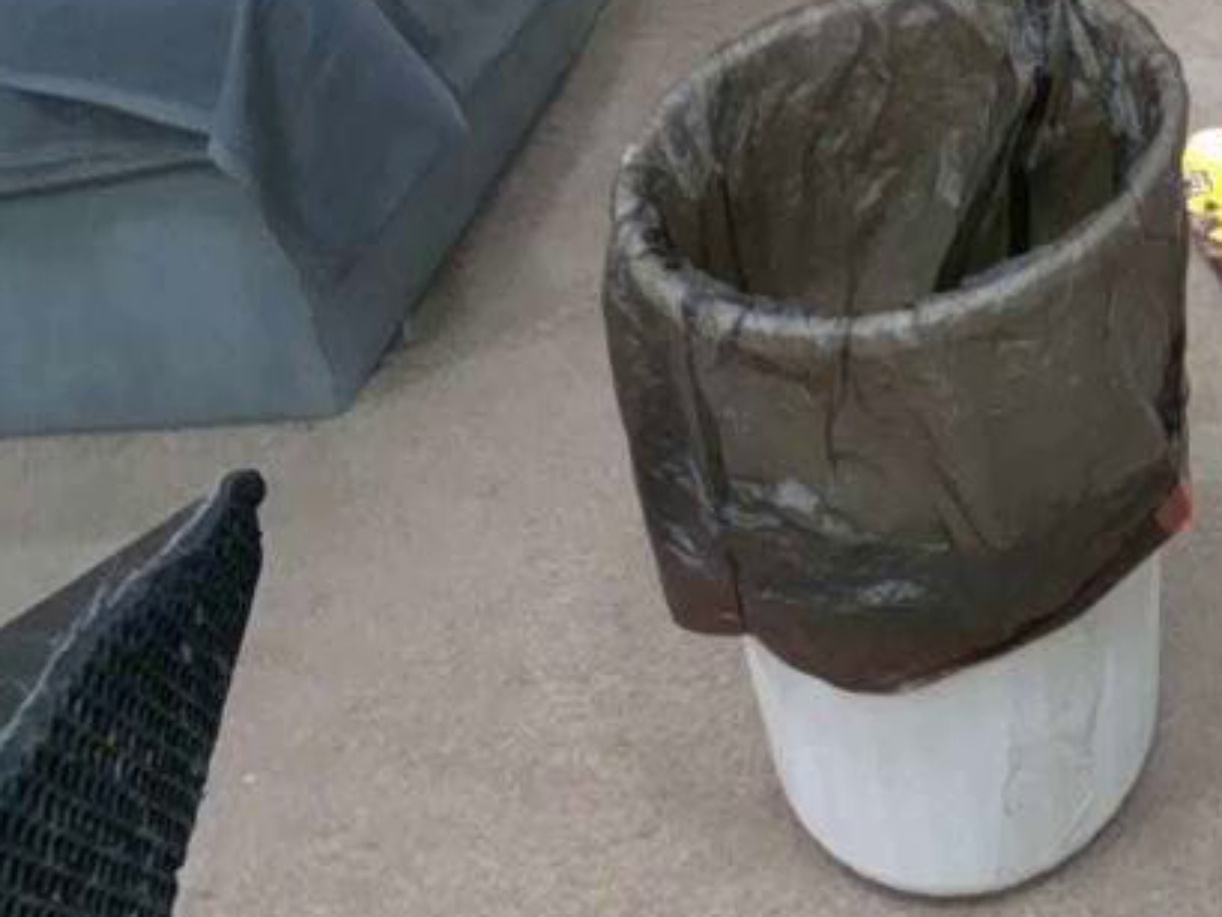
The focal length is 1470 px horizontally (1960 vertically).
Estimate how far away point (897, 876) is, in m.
0.68
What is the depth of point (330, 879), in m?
0.78
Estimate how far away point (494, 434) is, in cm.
105.9
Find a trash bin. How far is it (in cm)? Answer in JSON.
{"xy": [921, 425], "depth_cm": 55.2}
